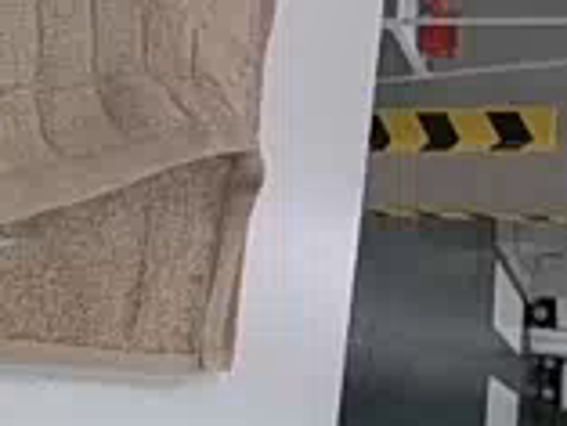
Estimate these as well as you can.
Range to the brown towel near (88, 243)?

27.7 cm

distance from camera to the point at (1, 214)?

23.1 cm

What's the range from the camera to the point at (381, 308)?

361.6 cm

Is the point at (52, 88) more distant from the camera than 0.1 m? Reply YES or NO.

YES

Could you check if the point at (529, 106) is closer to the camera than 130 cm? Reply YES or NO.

NO

